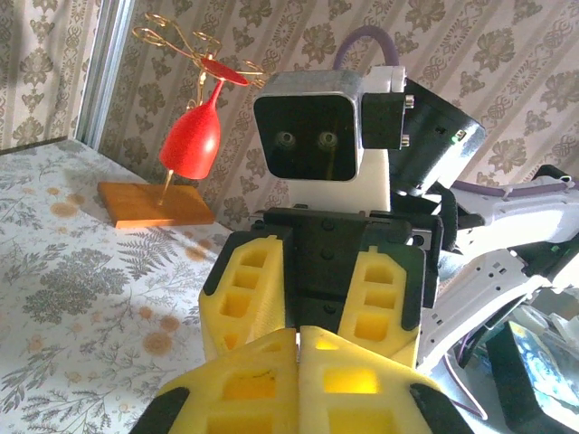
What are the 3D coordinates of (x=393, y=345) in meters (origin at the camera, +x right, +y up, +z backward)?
(0.032, -0.041, -0.112)

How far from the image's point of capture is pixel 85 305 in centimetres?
48.9

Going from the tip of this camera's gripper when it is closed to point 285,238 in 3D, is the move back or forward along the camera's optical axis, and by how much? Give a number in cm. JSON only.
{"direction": "forward", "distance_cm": 6.5}

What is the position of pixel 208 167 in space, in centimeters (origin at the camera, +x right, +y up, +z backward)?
(-13.8, 8.2, -57.8)

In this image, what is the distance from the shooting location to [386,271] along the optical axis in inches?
5.39

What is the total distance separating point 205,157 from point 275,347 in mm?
509

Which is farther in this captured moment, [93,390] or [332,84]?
[93,390]

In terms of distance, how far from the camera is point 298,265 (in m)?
0.179

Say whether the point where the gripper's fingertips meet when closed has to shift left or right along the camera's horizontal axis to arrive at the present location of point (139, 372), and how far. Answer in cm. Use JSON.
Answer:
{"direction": "left", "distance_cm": 19.9}

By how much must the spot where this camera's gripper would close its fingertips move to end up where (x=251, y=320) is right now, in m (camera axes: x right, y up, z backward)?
(-0.016, -0.002, -0.031)

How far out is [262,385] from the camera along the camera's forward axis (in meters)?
0.072

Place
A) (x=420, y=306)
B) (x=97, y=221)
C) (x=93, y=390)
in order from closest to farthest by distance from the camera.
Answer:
(x=420, y=306), (x=93, y=390), (x=97, y=221)

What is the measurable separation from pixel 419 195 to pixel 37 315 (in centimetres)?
48.4

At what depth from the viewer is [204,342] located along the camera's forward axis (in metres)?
0.129

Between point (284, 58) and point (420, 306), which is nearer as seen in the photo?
point (420, 306)

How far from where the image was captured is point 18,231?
534 mm

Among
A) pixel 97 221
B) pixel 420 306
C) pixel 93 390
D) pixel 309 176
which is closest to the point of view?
pixel 420 306

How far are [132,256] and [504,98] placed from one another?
2.363 feet

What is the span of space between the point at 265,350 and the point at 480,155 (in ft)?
2.379

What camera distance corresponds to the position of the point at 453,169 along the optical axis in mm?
246

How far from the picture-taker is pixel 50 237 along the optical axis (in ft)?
1.812

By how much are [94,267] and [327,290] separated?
0.494 m

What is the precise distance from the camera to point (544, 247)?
416mm

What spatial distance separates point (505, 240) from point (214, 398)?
36.1 cm

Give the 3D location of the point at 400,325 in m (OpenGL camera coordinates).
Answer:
(0.036, -0.036, -0.117)

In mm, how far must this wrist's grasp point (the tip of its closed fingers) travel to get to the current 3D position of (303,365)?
23
